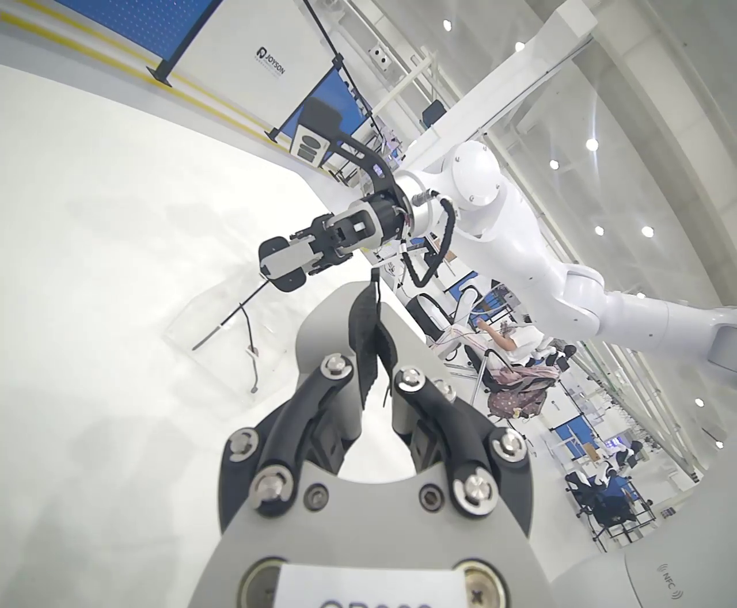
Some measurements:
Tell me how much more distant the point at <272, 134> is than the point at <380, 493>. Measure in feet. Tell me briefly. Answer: 10.5ft, approximately.
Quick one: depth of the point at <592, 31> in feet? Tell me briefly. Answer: 8.7ft or so.
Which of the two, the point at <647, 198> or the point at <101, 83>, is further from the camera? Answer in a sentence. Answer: That would be the point at <647, 198>.
